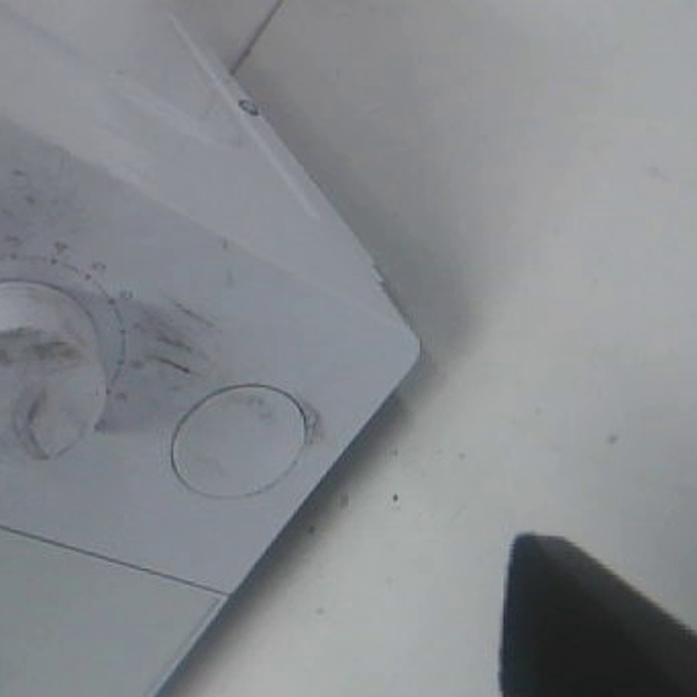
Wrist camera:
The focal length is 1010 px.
What's the lateral misalignment of the round button near (243, 439) relative to the jaws?

right by 0.3 in

How far back from the lens is the round button near (243, 439)?

10.1 in

